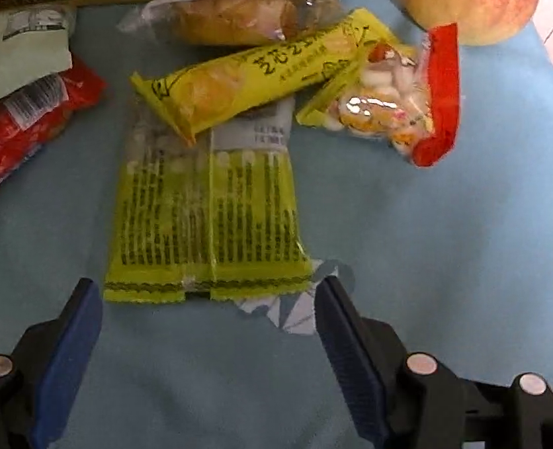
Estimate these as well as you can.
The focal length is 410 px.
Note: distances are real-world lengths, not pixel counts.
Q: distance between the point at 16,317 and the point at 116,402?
5.9 cm
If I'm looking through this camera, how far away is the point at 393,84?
15.6 cm
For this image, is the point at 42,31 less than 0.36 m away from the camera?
yes
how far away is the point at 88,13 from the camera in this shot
19.6 cm
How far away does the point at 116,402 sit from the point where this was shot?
14.4 cm
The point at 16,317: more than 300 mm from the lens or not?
no
